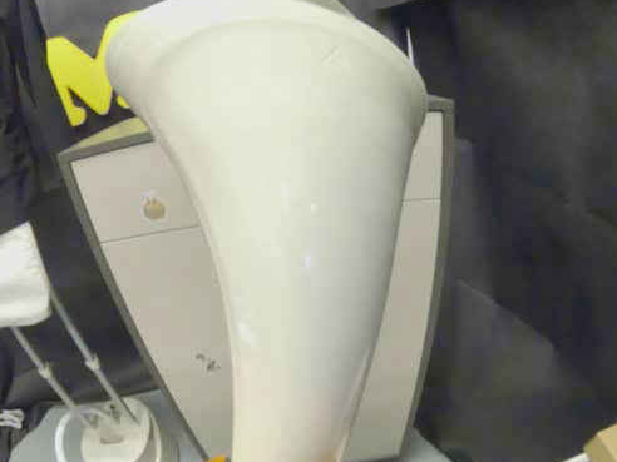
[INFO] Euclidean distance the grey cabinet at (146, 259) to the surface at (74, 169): 9.3 centimetres.
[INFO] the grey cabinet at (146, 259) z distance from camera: 27.5 centimetres.
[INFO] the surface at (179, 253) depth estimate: 27.5 centimetres.
